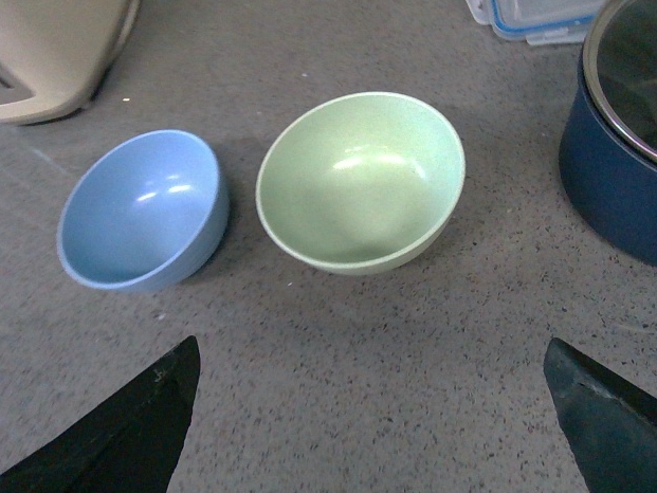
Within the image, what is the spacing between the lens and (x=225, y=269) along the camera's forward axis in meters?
0.33

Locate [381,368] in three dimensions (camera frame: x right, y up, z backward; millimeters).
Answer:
(33, -76, -261)

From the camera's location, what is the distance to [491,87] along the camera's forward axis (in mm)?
337

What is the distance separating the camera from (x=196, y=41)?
0.48 meters

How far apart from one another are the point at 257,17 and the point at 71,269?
1.106ft

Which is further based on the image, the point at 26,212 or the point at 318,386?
the point at 26,212

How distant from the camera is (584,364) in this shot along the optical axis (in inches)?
3.44

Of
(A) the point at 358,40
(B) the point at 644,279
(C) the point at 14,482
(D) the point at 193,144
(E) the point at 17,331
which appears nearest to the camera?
(C) the point at 14,482

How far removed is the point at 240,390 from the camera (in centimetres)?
27.8

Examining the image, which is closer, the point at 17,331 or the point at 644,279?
the point at 644,279

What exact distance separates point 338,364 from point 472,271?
4.17 inches

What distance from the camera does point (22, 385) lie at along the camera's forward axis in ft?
1.06

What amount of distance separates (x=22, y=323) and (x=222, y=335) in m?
0.19

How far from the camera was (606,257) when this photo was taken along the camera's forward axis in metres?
0.26

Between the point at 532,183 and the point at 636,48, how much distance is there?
9.8cm

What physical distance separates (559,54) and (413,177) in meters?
0.16

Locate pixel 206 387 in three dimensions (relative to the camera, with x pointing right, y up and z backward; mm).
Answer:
(-83, -96, -285)

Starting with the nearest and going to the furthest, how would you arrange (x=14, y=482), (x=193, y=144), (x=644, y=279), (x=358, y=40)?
(x=14, y=482), (x=644, y=279), (x=193, y=144), (x=358, y=40)

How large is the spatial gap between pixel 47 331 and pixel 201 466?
185 mm

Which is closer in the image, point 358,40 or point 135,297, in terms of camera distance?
point 135,297

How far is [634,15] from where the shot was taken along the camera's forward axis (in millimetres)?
220

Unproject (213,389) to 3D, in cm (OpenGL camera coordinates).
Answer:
(-7.8, -9.7, -28.3)

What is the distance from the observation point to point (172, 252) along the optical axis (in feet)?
1.12
